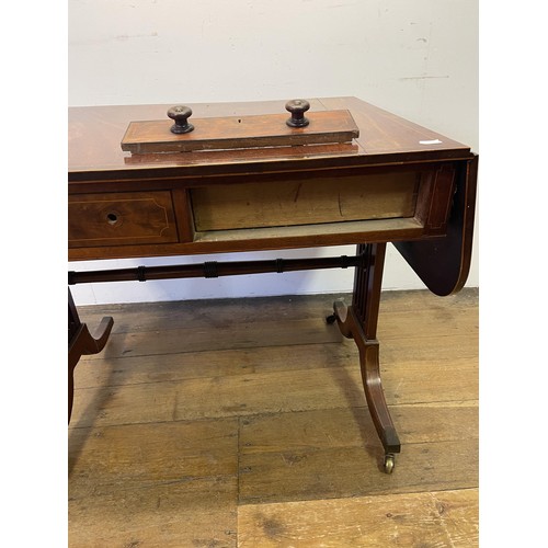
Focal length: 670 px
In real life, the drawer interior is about forty-three centimetres long.
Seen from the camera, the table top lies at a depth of one hundred twenty-two centimetres.
